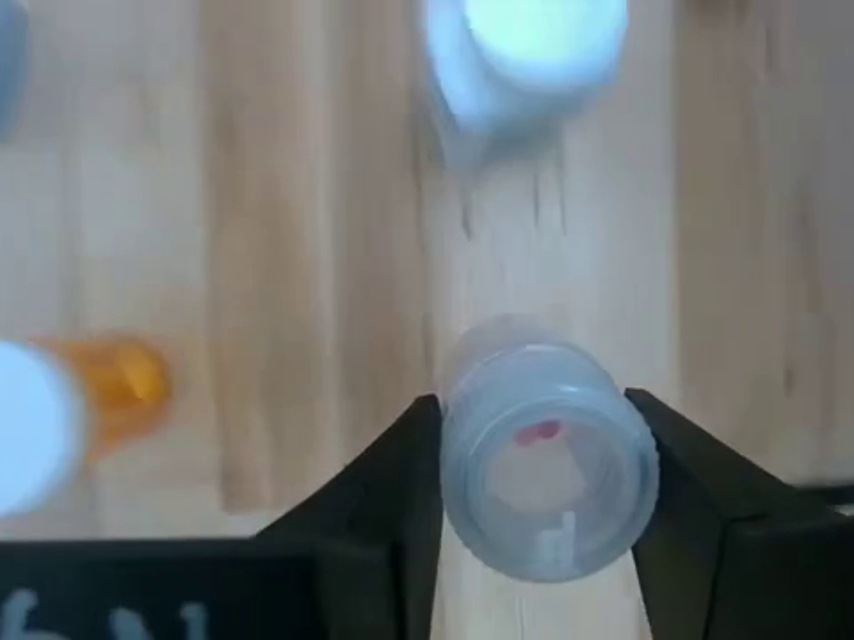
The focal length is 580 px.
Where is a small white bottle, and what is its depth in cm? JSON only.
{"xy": [523, 54], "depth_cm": 13.1}
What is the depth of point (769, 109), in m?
0.225
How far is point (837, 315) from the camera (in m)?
0.231
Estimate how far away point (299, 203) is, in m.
0.208
